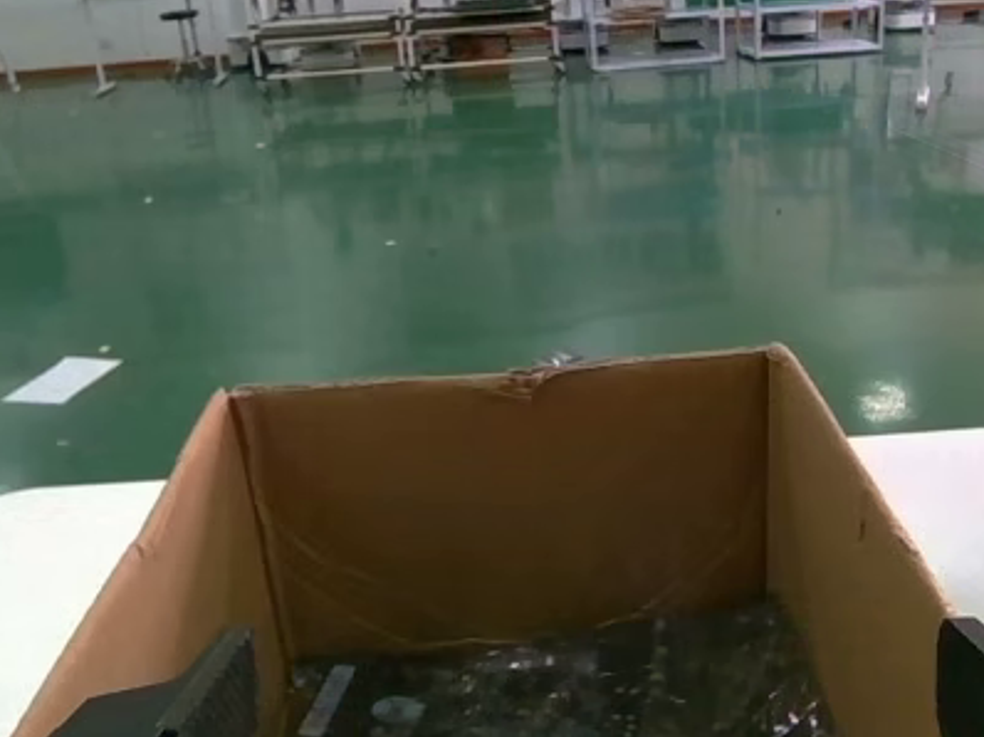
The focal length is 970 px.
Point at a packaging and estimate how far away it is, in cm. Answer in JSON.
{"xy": [399, 518], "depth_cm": 42.9}
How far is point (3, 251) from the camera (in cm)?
366.7
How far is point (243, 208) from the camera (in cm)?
397.8
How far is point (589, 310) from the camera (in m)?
2.792
